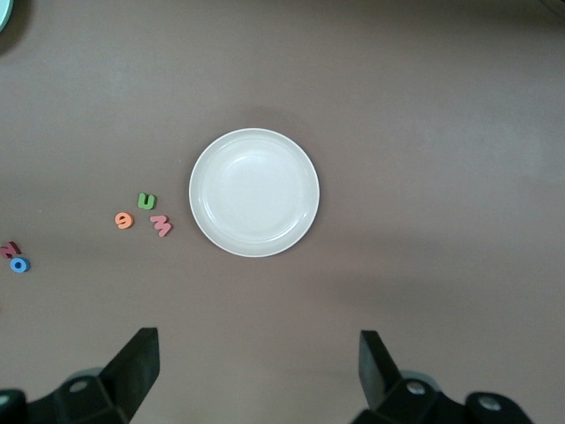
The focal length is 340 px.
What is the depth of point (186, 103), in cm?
51.8
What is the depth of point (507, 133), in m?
0.54
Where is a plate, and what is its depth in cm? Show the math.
Location: (253, 189)
Edges: (189, 192), (319, 192)
Size in pixels = 319 - 189 = 130 px
Real size ≈ 19.7 cm
Distance = focal length * real size / size in pixels = 340 * 19.7 / 130 = 51.5 cm
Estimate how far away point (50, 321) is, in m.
0.58
